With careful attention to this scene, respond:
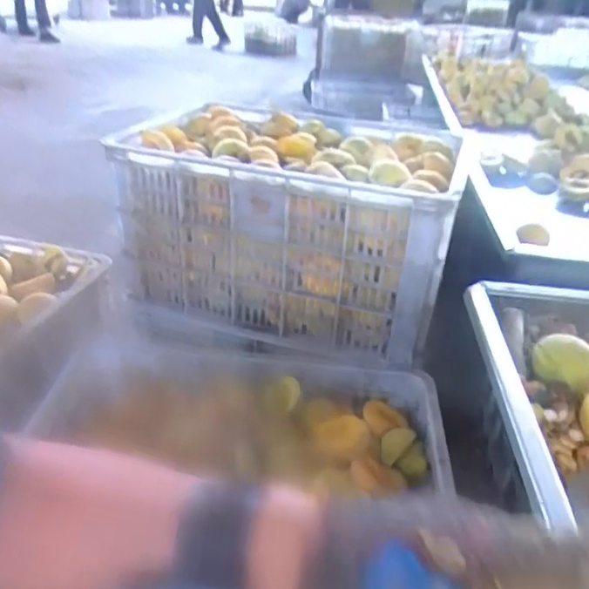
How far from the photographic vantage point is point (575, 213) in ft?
3.748

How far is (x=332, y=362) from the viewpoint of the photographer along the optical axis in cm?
83.1

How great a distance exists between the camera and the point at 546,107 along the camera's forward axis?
1822 millimetres

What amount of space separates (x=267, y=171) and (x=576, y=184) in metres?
0.719

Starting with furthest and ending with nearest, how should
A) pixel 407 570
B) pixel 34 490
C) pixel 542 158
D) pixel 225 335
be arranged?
pixel 542 158
pixel 225 335
pixel 34 490
pixel 407 570

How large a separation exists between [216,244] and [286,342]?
20.0 cm

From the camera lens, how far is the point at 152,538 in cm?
25.9

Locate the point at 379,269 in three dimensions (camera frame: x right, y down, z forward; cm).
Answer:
(12.1, -3.5, 75.9)

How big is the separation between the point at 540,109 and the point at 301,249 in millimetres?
1425

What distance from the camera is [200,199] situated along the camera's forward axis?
2.697 ft

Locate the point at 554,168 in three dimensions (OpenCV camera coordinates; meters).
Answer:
(0.635, -0.307, 1.299)

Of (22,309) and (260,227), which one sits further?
(22,309)

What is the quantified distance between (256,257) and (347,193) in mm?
207

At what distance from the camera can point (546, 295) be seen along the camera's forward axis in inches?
26.14

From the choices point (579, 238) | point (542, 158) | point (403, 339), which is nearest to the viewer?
point (403, 339)

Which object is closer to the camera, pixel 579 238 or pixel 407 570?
pixel 407 570

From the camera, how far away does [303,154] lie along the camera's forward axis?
91.1 cm

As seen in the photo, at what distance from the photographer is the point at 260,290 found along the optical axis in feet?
2.797

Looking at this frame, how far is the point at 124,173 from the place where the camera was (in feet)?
2.771

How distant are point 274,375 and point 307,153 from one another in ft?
1.235

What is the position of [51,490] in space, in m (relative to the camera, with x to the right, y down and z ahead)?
(-0.124, 0.101, 0.273)

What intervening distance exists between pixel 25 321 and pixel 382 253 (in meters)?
0.645

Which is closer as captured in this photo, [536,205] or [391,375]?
[391,375]
